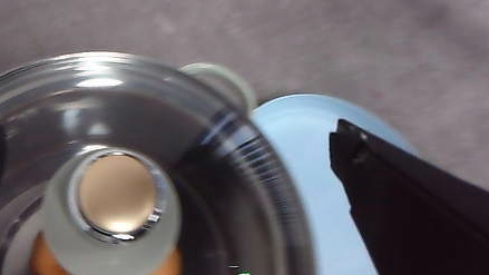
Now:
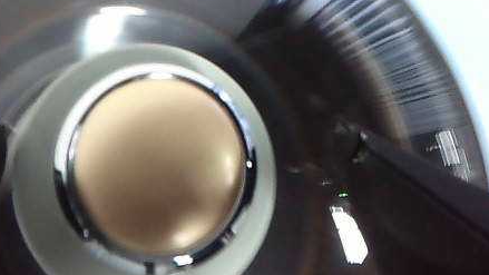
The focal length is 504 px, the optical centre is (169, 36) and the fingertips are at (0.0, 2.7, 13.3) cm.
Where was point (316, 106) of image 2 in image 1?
[223, 209]
